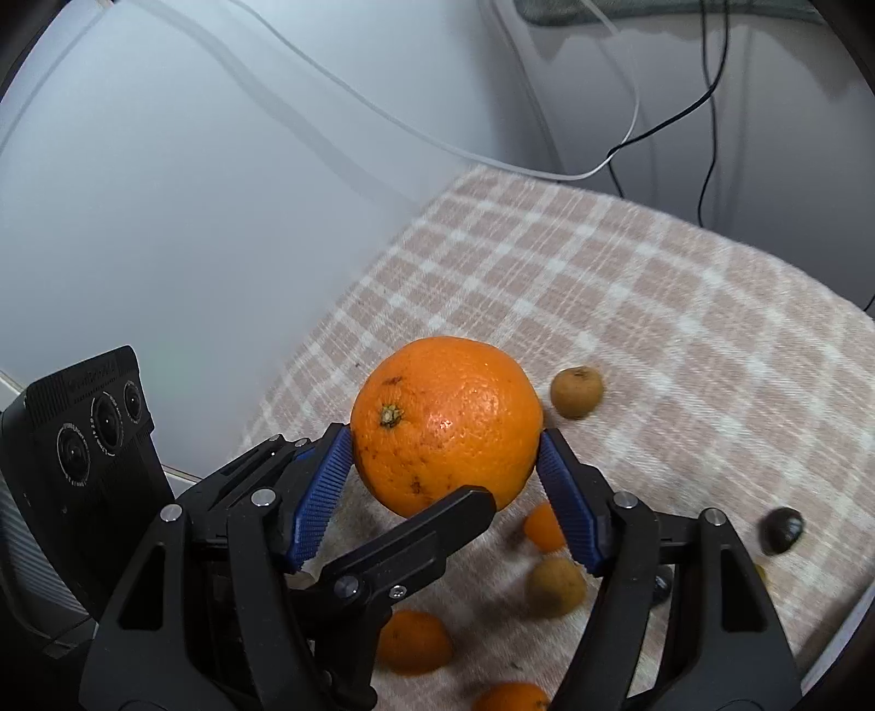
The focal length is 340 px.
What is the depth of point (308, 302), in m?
0.296
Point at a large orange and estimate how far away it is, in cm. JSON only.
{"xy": [448, 413], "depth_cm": 9.7}
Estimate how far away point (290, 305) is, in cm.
28.7
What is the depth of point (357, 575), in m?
0.066
